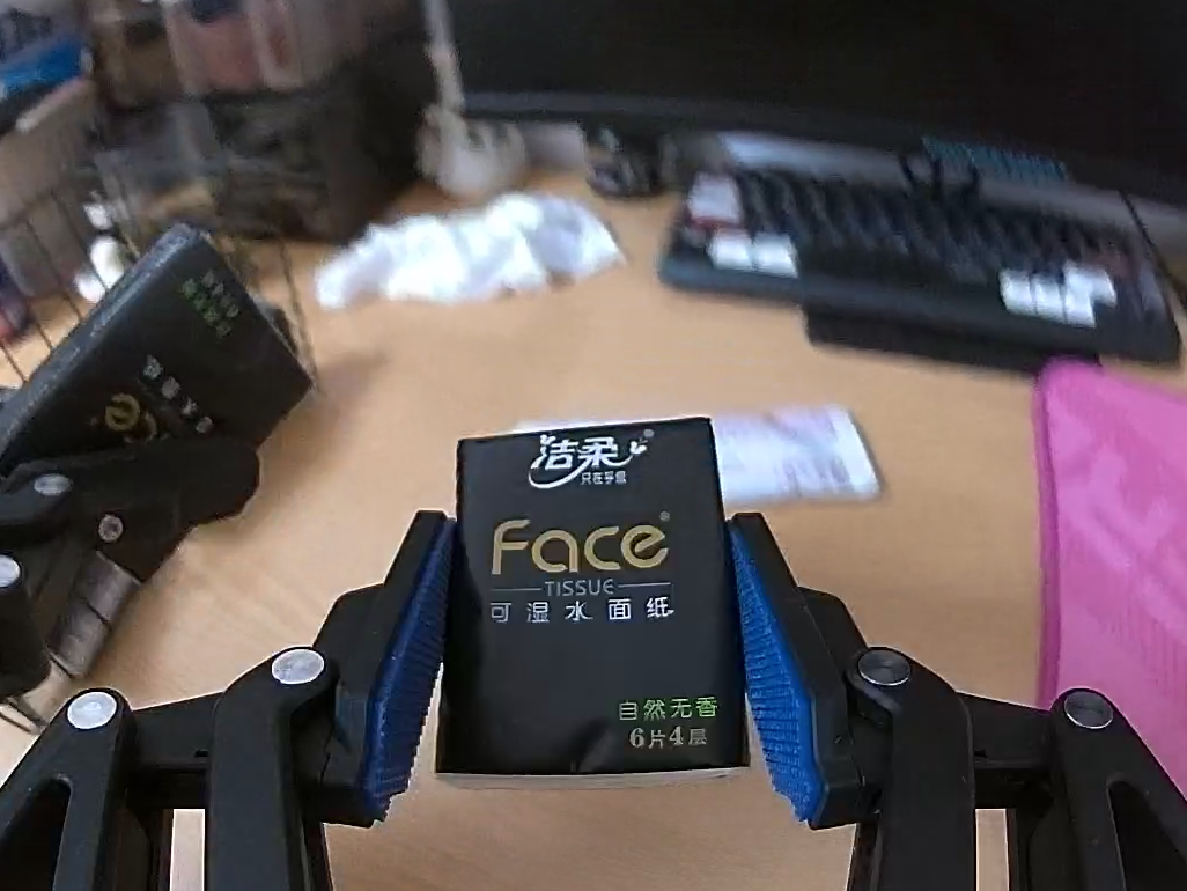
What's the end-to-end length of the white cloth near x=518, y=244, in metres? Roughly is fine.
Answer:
0.19 metres
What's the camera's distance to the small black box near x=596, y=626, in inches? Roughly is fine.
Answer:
4 inches
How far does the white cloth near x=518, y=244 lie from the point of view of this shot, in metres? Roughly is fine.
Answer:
0.43 metres
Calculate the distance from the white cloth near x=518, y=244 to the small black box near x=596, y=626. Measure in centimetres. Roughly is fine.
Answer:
35 centimetres
